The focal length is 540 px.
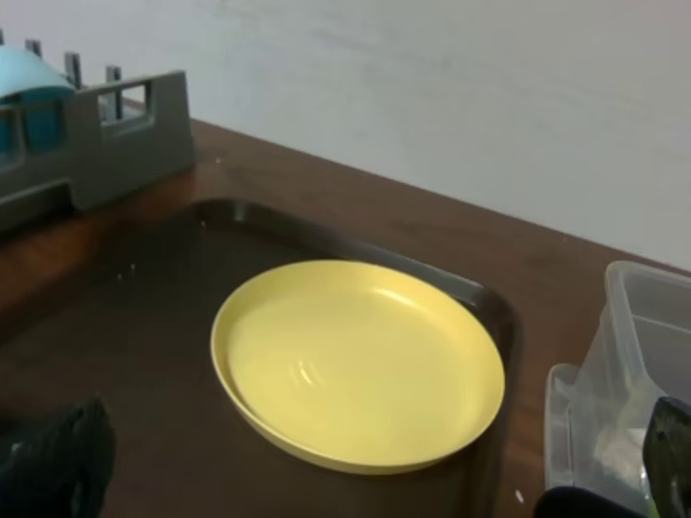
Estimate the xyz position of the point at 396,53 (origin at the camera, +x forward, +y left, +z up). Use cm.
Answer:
(57.2, -5.5, 22.1)

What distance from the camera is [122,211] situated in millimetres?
479

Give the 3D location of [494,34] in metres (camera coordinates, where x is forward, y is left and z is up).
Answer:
(0.527, -0.150, 0.226)

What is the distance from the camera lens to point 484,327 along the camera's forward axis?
407 millimetres

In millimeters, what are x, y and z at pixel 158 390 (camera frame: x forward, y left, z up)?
(313, 105, -75)

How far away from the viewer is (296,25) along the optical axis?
599mm

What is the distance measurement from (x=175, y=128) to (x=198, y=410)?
1.070 ft

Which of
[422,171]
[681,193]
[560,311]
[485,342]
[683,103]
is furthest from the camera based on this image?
[422,171]

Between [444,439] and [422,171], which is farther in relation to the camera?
[422,171]

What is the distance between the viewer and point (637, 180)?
0.54 meters

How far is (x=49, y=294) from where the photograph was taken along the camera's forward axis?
0.37 meters

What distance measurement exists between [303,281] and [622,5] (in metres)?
0.39

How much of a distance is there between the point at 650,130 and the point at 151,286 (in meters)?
0.48

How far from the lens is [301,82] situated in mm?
625

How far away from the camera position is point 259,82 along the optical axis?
2.115 ft

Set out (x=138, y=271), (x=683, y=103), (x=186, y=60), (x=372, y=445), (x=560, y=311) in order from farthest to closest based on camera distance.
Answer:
(x=186, y=60)
(x=683, y=103)
(x=560, y=311)
(x=138, y=271)
(x=372, y=445)

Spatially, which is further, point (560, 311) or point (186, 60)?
point (186, 60)

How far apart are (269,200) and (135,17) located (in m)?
0.33

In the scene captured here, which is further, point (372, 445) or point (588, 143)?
point (588, 143)

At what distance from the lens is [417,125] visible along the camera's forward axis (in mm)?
597

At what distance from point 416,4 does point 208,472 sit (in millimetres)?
477

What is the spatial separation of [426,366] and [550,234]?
0.29 metres

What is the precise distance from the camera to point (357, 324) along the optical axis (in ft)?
1.26
